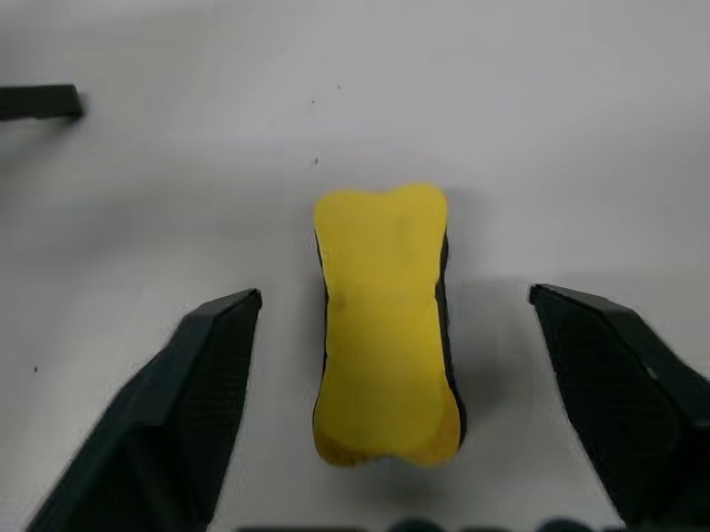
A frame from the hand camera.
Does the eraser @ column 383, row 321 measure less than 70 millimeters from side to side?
Yes
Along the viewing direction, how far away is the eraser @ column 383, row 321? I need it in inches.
4.0 inches
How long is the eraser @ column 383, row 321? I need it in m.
0.065 meters
